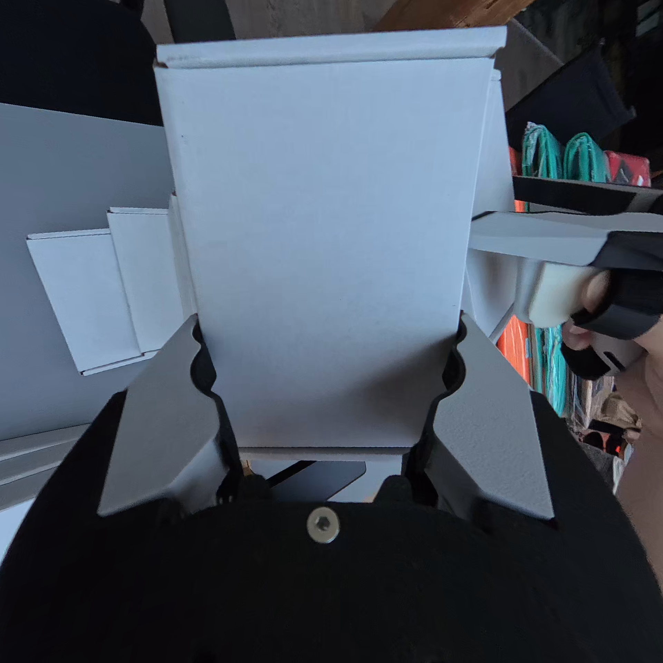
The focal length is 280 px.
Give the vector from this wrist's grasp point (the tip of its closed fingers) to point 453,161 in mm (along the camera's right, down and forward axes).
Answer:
(40, -41, -62)

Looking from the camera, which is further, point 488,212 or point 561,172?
point 561,172

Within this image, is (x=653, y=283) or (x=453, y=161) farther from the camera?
(x=653, y=283)

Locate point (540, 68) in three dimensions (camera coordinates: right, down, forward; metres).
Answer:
(2.102, -2.645, 2.801)

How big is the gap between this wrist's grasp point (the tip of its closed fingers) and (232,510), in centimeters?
11.3

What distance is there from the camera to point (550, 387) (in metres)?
0.68

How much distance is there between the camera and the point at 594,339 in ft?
0.57

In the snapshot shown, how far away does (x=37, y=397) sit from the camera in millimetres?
331

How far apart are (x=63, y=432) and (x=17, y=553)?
1.286ft

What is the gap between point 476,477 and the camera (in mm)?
61

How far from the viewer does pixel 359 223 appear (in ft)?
0.32

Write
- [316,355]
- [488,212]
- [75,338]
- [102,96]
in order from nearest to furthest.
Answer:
1. [316,355]
2. [488,212]
3. [75,338]
4. [102,96]

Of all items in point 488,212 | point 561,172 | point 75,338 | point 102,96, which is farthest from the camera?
point 561,172

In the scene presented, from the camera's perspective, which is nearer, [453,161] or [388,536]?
[388,536]

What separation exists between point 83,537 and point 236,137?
0.11 m

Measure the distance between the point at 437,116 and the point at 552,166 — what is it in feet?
2.40

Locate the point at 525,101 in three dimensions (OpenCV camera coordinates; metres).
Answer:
(0.533, -0.634, 0.766)

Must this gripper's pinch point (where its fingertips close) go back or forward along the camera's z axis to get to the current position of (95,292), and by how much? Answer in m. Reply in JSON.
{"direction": "forward", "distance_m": 0.163}

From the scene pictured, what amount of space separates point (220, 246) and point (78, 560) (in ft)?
0.29

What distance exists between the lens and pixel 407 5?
803 mm

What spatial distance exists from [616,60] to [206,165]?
610.5cm

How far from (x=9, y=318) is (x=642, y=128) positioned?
697.6 centimetres

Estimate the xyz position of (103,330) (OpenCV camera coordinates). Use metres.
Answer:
(-0.264, -0.001, 0.322)

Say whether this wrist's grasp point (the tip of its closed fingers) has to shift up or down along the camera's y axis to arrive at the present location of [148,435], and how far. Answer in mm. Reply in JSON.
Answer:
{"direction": "down", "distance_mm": 41}

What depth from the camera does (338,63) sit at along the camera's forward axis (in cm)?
8.0

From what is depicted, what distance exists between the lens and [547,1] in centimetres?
274.1

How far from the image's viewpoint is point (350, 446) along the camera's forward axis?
134 mm
